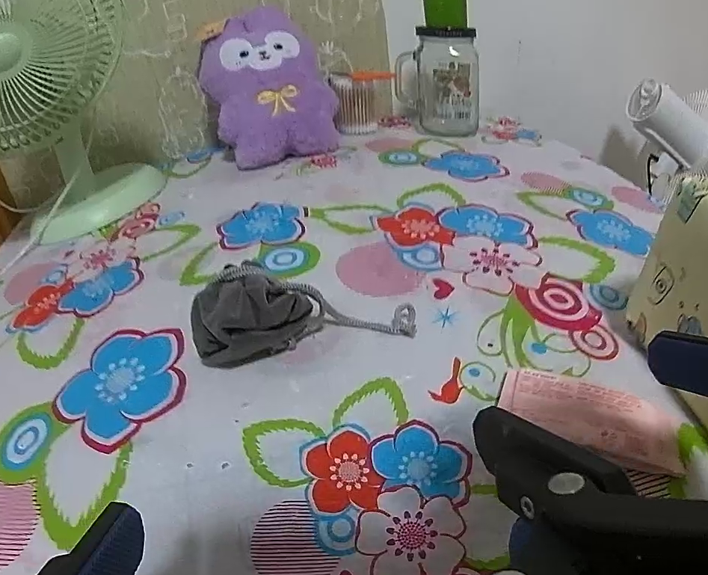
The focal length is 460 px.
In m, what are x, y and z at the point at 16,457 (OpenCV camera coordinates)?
(-0.184, 0.083, 0.188)

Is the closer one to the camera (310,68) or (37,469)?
(37,469)

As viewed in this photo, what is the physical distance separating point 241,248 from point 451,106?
1.093ft

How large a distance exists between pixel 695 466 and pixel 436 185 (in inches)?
12.43

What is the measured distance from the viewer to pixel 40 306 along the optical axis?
1.024ft

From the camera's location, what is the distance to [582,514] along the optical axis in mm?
61

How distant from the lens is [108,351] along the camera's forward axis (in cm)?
25.5

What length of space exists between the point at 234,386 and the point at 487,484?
131mm

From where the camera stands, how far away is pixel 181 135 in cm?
58.2

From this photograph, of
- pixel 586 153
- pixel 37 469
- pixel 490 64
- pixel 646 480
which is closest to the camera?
pixel 646 480

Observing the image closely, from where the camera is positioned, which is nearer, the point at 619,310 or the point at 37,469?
the point at 37,469

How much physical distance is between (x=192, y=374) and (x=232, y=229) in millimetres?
169

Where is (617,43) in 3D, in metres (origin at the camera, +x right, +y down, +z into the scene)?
(0.493, -0.486, 0.678)

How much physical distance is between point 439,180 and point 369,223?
0.359ft

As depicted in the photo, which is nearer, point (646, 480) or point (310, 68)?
point (646, 480)

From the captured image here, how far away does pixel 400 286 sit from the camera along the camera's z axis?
283 mm

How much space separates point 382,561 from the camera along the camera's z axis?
0.143 meters

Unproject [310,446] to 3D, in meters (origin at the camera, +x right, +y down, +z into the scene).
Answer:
(-0.018, 0.068, 0.189)

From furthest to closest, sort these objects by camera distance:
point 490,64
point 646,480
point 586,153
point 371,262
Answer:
point 586,153, point 490,64, point 371,262, point 646,480

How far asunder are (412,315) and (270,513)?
13.5 cm

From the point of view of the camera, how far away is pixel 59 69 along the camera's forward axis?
0.312m

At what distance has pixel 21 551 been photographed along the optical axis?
14.3 centimetres

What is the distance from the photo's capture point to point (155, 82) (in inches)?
20.91
